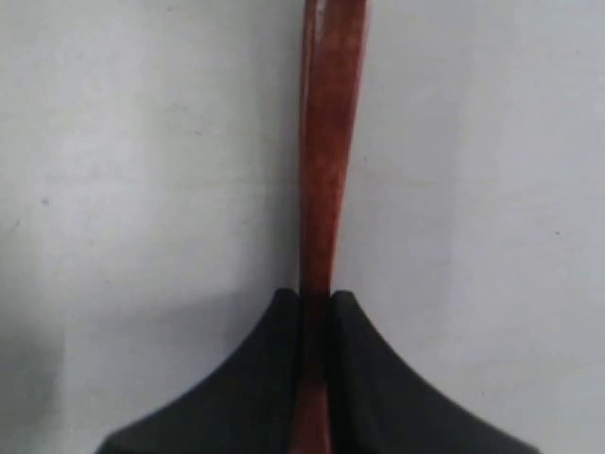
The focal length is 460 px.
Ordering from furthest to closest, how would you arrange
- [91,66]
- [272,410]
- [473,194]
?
[473,194] → [91,66] → [272,410]

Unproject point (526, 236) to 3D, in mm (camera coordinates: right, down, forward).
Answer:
(64, 8, 134)

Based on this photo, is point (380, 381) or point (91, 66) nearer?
point (380, 381)

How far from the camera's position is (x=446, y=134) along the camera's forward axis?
0.412 ft

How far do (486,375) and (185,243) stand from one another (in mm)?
95

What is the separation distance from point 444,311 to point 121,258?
0.089 m

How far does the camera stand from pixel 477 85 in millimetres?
125

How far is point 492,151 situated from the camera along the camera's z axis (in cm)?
12.9

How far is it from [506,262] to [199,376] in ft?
0.298

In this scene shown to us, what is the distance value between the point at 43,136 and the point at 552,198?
5.29 inches

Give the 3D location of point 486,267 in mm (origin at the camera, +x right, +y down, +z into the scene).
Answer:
(53, 17, 133)

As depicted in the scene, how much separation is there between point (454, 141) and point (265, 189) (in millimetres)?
53

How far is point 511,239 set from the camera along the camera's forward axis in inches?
5.26

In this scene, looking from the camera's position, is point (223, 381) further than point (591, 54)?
No

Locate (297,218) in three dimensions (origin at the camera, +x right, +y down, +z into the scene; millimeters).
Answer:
(-1, 3, 122)

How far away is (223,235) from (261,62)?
0.044 meters

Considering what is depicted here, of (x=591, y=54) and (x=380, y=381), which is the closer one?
(x=380, y=381)

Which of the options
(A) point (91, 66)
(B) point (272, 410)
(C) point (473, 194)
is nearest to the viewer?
(B) point (272, 410)

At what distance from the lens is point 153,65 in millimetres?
110

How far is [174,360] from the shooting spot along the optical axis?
0.399 ft

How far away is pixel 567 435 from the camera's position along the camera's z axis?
0.147 meters

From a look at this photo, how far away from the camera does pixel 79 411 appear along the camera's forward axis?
0.120 meters

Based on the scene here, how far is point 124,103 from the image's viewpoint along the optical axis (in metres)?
0.111
